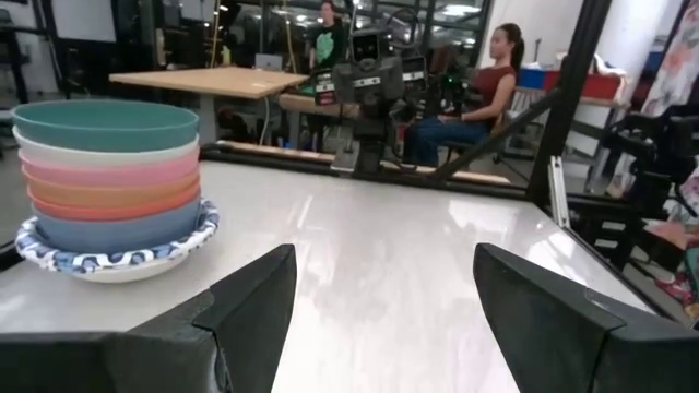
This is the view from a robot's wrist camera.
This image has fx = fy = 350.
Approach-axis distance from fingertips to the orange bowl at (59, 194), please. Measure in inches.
Around 7.7 in to go.
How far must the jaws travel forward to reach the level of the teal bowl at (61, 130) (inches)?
7.6 in or so.
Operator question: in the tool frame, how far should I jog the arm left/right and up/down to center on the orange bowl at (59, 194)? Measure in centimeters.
The gripper should go 27.2 cm left and 4.7 cm down.
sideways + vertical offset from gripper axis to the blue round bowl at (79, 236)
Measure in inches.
Move 10.4 in left and 3.4 in down.
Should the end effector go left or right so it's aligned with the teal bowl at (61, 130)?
Left, judging by the image.
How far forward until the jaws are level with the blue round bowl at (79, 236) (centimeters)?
Looks like 19.6 cm.
